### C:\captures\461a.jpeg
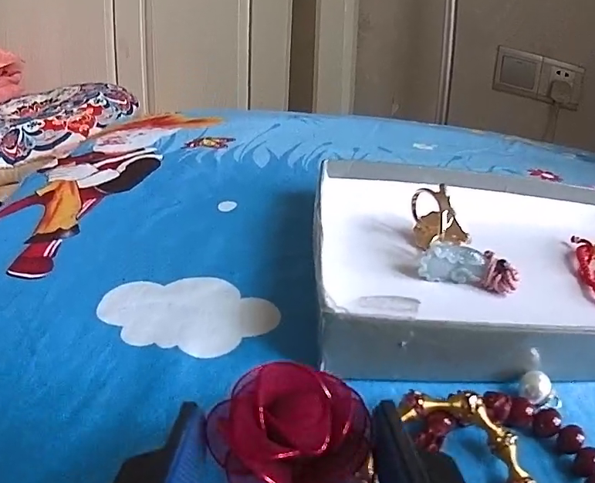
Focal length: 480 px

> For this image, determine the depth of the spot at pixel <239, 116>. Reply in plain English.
Depth: 0.503 m.
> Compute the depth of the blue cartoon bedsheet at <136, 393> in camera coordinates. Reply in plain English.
Maybe 0.174 m.
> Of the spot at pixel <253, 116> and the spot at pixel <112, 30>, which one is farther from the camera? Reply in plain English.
The more distant is the spot at pixel <112, 30>.
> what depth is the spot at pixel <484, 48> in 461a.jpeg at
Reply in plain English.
It's 0.799 m away.
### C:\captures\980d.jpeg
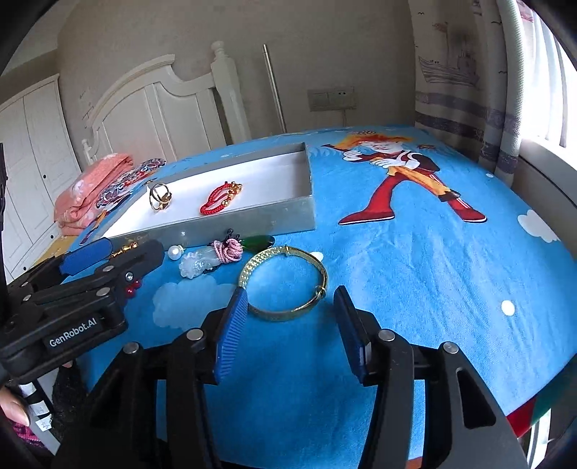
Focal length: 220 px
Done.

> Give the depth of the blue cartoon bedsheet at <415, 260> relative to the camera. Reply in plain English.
The camera is 0.141 m from the blue cartoon bedsheet at <415, 260>.
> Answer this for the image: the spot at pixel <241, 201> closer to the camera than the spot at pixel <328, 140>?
yes
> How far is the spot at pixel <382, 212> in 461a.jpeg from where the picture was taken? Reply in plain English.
0.309 m.
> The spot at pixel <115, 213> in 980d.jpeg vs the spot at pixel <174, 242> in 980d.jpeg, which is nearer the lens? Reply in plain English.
The spot at pixel <174, 242> in 980d.jpeg, by the look of it.
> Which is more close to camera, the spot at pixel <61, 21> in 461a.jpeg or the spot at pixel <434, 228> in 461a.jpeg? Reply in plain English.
The nearer one is the spot at pixel <434, 228> in 461a.jpeg.
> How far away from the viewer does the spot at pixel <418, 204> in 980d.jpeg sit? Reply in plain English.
0.193 m or so.
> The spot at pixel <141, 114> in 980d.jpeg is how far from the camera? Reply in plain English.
Roughly 0.868 m from the viewpoint.
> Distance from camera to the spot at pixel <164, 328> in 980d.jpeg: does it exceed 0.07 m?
yes
